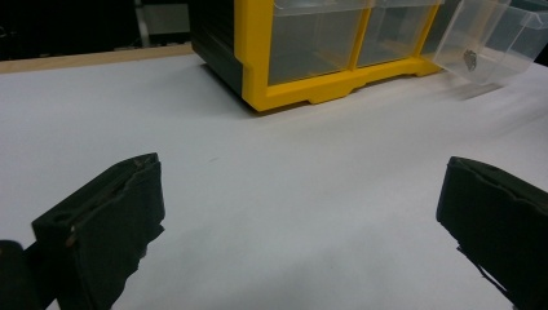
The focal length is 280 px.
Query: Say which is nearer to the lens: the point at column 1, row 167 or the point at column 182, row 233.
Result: Pretty sure it's the point at column 182, row 233.
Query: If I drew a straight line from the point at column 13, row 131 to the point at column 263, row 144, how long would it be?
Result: It's about 202 mm.
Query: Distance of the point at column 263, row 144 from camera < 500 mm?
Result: Yep.
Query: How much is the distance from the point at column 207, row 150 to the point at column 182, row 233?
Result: About 79 mm apart.
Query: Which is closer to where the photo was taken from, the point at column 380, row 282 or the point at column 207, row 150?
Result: the point at column 380, row 282
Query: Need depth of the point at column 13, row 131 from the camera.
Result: Depth: 226 mm.
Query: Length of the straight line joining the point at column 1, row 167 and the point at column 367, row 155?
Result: Somewhere around 275 mm.
